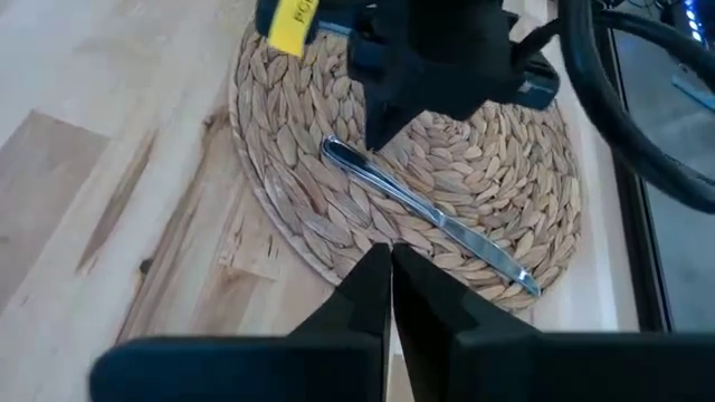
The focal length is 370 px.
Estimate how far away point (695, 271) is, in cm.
131.0
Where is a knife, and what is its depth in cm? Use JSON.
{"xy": [425, 212], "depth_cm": 28.8}
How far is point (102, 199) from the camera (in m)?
0.207
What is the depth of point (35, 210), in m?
0.192
